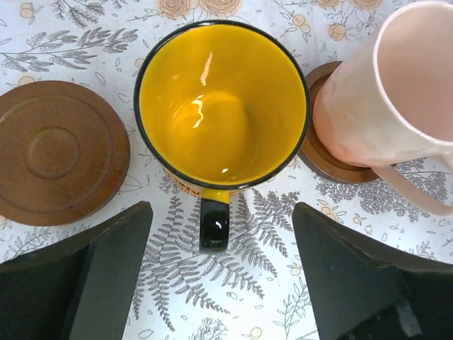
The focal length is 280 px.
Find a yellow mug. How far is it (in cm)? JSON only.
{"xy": [223, 106], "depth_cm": 21.6}
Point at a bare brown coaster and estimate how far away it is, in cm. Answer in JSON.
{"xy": [60, 152], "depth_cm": 20.3}
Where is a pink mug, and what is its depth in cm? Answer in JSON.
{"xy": [382, 92], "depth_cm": 14.4}
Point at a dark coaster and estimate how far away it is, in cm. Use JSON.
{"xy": [322, 152], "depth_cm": 22.8}
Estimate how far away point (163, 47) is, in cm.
13.6
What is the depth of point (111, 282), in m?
0.100
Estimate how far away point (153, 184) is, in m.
0.216
